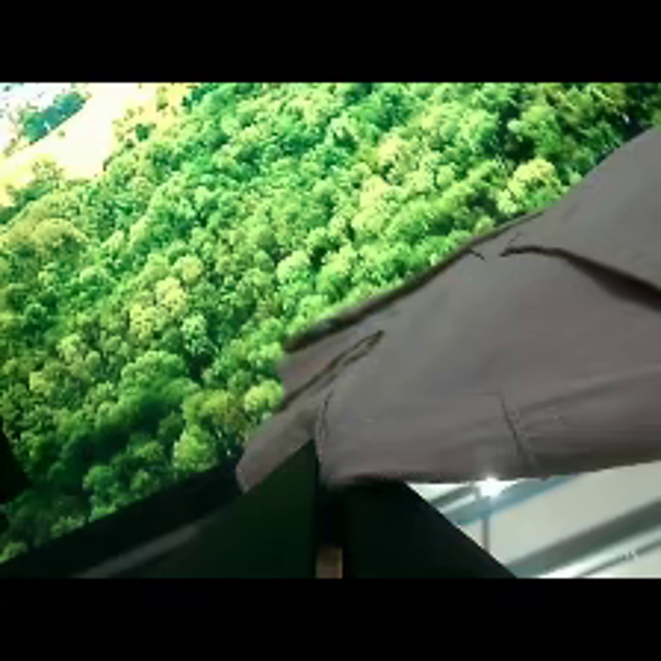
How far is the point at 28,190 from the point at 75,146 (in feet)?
0.16

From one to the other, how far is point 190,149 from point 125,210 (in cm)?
6.5

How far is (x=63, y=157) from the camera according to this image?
50.8 cm

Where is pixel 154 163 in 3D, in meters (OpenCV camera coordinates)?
(-0.109, -0.127, 0.503)

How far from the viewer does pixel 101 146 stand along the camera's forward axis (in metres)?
0.50

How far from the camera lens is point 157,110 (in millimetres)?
496

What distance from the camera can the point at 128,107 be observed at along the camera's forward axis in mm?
498

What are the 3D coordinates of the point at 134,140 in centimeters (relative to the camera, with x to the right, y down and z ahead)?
(-12.3, -14.3, 50.1)

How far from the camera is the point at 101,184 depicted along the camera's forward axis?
0.51 metres

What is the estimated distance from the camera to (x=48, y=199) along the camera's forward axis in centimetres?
51.4

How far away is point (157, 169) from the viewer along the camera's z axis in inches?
19.83

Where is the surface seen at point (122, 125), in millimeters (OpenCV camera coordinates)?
(-131, -153, 500)

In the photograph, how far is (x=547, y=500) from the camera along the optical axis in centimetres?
50.9

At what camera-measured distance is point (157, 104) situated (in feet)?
1.63
